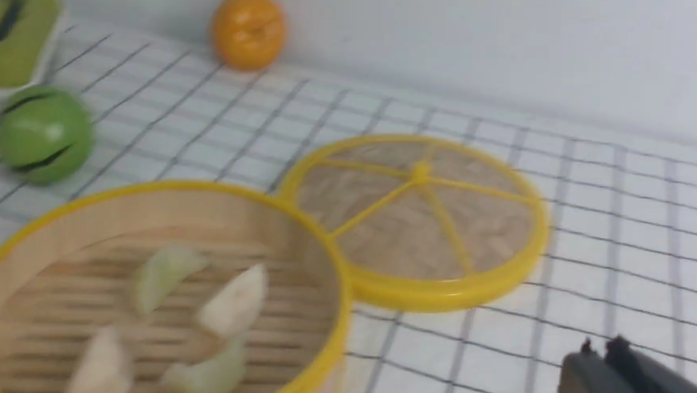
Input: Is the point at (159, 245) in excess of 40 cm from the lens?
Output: Yes
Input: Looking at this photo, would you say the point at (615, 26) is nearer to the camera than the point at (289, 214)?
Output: No
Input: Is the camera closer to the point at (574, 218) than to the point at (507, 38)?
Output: Yes
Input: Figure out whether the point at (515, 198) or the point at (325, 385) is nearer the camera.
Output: The point at (325, 385)
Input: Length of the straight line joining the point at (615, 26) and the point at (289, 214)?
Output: 39.3 cm
